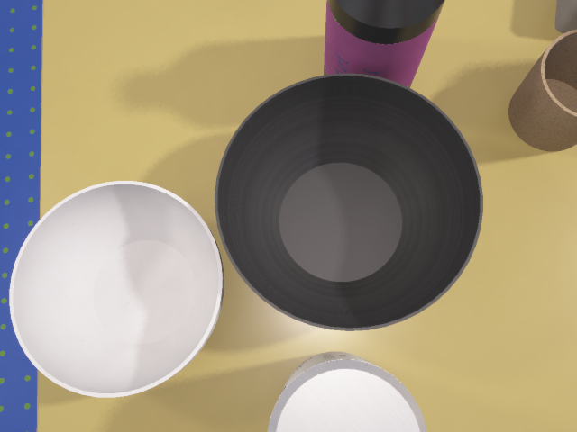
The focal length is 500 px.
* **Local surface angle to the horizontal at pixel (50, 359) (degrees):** 79
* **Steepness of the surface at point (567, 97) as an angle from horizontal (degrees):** 0
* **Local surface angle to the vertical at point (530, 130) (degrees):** 3
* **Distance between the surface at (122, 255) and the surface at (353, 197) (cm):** 17.2
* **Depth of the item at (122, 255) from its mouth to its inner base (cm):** 5.3
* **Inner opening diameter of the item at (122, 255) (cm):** 12.6
